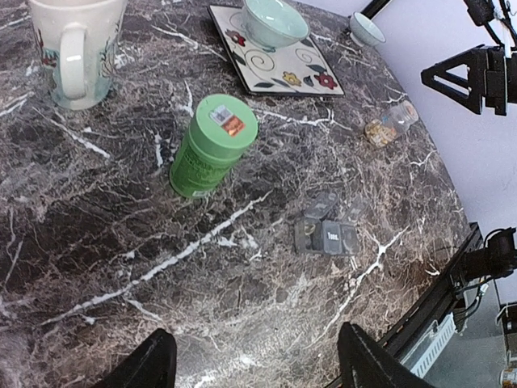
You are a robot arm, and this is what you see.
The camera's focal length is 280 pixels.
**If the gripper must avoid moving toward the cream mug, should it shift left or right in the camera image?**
Right.

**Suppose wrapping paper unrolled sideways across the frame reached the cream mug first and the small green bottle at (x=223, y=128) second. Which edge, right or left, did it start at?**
Left.

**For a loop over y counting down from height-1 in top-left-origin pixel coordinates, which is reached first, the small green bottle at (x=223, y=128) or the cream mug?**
The small green bottle.

